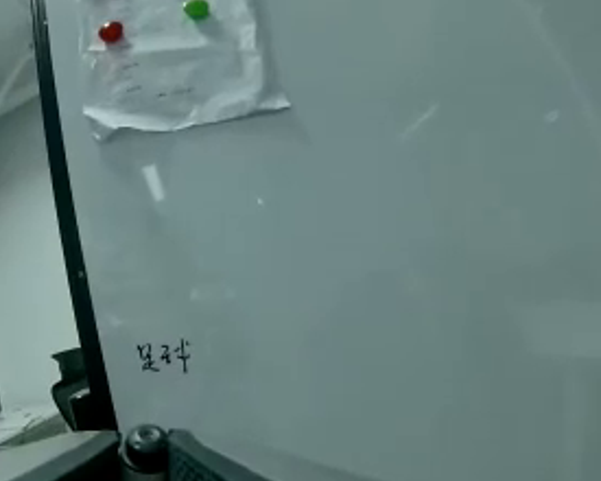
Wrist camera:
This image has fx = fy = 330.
Query: Looking at this photo, what's the depth of point (75,27)?
Result: I'd estimate 30.7 cm.
Query: If you measured from the camera, would point (346,116) or point (191,294) be closer?
Result: It looks like point (191,294) is nearer.
Query: What depth does the camera see point (16,99) at?
Result: Approximately 186.3 cm.
Query: I'm trying to figure out if point (403,210) or point (7,162) is closer to the camera. Which?
Result: Looks like point (403,210).
